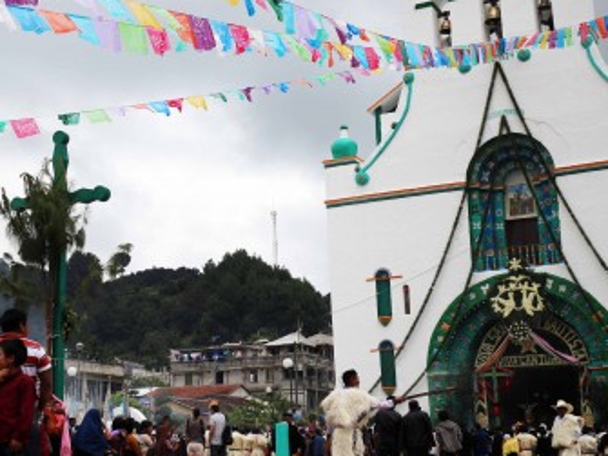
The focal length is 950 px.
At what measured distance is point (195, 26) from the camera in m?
10.8

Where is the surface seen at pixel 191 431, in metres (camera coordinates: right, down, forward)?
(-2.49, 4.50, 20.85)

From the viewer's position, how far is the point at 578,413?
88.2 ft

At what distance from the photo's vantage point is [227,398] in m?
56.7

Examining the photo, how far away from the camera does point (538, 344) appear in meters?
27.4

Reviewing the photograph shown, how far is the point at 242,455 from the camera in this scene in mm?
24309

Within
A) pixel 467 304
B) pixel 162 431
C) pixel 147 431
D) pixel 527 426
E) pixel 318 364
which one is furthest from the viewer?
pixel 318 364

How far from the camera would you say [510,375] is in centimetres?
2779

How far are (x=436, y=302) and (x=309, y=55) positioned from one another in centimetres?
1695

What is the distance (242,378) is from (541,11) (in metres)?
41.8

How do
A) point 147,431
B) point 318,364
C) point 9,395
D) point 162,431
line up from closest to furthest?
point 9,395, point 162,431, point 147,431, point 318,364

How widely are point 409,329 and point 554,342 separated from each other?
4072 mm

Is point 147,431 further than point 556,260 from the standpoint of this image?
No

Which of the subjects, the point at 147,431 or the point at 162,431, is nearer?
the point at 162,431

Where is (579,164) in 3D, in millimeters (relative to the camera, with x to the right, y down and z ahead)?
(7787, -1790, 28001)

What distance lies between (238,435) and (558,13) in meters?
15.7

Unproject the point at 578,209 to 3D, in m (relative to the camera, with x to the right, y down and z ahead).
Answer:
(7.68, -0.50, 27.77)

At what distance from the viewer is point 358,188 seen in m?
30.4

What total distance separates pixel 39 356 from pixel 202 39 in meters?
4.92

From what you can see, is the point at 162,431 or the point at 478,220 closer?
the point at 162,431

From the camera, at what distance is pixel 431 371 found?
28145 mm

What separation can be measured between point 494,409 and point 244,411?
23024 mm

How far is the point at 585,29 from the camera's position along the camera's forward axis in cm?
1508
